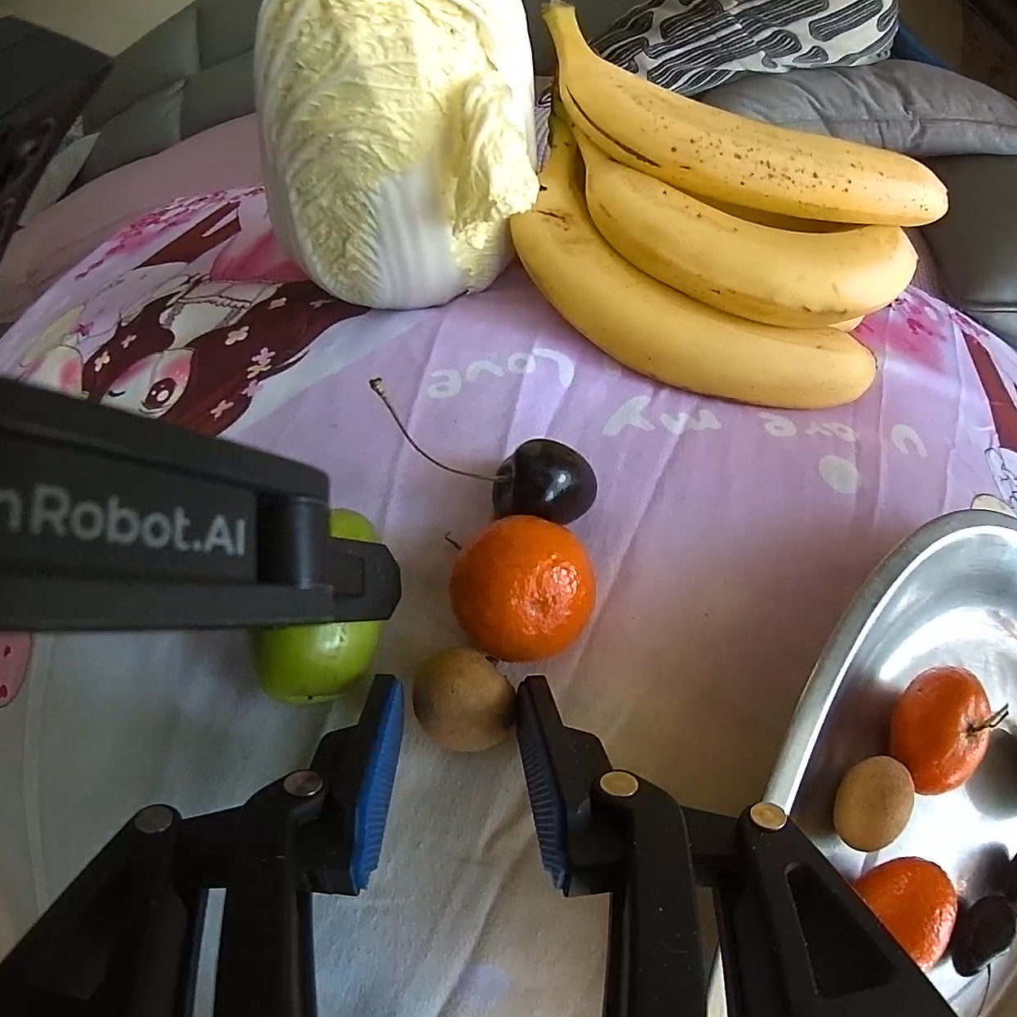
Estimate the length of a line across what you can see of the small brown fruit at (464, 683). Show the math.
Real size ≈ 2.6 cm
Endpoints: (464, 647), (464, 752)
Apparent size = 752 − 647 = 105 px
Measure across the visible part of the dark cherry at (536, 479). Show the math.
Real size ≈ 3.0 cm
Endpoints: (495, 476), (597, 485)
Apparent size = √((597 − 495)² + (485 − 476)²) = 102 px
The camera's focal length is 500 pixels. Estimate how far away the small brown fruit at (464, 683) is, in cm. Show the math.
Depth = focal length × real size / apparent size = 500 × 2.6 / 105 = 12.4 cm
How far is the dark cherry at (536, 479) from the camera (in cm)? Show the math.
Depth = focal length × real size / apparent size = 500 × 3.0 / 102 = 14.7 cm
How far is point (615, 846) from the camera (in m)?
0.07
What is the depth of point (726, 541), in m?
0.14
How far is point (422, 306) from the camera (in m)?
0.21
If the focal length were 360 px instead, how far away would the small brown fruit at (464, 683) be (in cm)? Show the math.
Depth = focal length × real size / apparent size = 360 × 2.6 / 105 = 8.9 cm
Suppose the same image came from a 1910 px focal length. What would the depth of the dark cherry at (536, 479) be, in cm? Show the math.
Depth = focal length × real size / apparent size = 1910 × 3.0 / 102 = 56.2 cm
